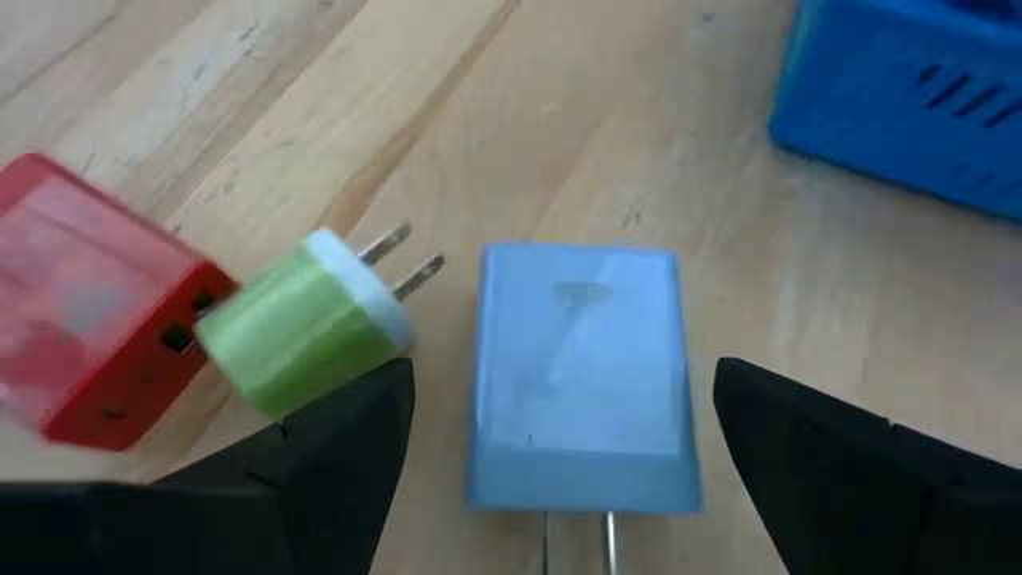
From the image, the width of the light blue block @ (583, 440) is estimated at 4.2 cm.
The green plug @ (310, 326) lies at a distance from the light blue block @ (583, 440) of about 5.7 cm.
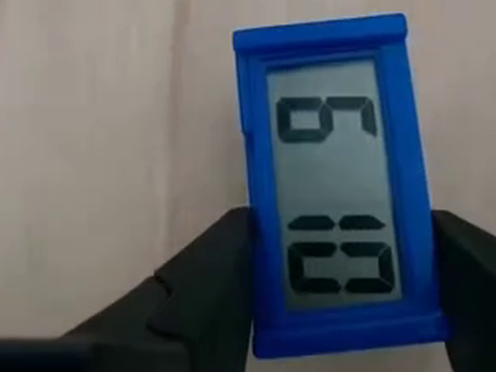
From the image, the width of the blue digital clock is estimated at 3.2 cm.
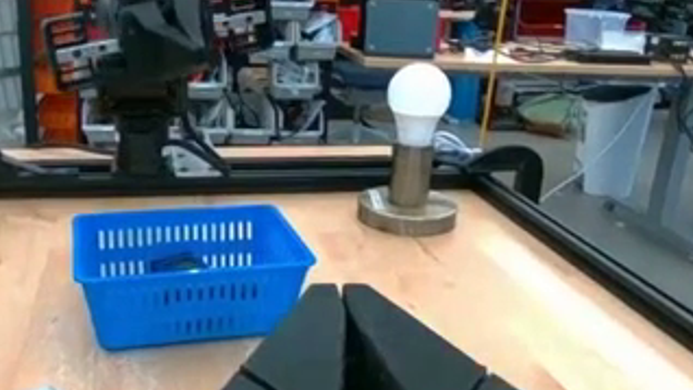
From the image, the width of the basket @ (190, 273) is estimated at 14.3 cm.
